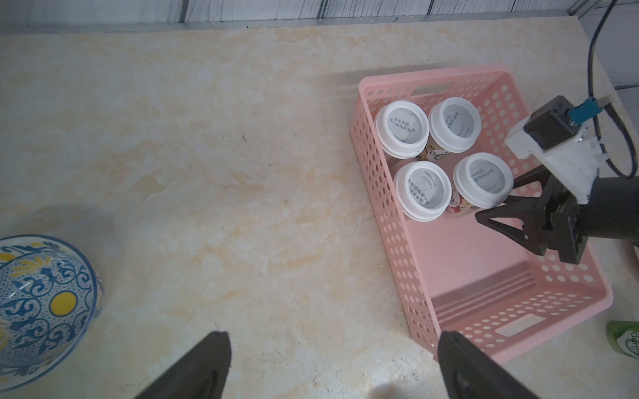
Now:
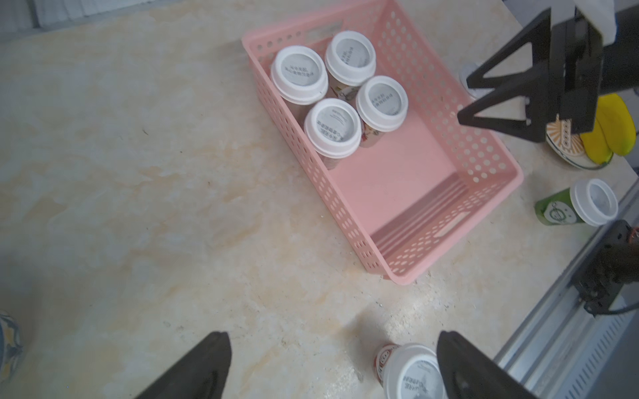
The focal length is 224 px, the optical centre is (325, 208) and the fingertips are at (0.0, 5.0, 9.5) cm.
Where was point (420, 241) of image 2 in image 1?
[477, 329]
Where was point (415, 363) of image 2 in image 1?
out of view
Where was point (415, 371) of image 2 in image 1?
out of view
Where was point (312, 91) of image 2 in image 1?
[410, 149]
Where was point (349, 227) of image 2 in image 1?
[410, 291]
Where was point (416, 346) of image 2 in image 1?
out of view
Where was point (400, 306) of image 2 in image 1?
[435, 387]
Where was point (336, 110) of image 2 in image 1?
[429, 173]
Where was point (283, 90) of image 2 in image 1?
[382, 140]
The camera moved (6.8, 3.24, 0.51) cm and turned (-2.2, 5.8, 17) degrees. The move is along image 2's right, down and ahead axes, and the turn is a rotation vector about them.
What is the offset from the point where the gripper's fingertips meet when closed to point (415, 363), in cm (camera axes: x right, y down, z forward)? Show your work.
Same point in image 1: out of view, so can't triangulate
Estimated depth ≈ 22.8 cm
Right of the camera ≈ 9.2 cm
Down from the camera ≈ 14.8 cm
Offset = (right, down, depth) - fingertips = (9.2, 14.8, 22.8) - (0.0, 5.0, 9.5) = (9.2, 9.8, 13.3) cm
Between the fingers? no
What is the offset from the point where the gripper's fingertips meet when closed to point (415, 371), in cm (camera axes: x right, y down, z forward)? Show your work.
Same point in image 1: out of view, so can't triangulate
Estimated depth ≈ 22.7 cm
Right of the camera ≈ 9.1 cm
Down from the camera ≈ 15.5 cm
Offset = (right, down, depth) - fingertips = (9.1, 15.5, 22.7) - (0.0, 5.0, 9.5) = (9.1, 10.5, 13.2) cm
Between the fingers? no
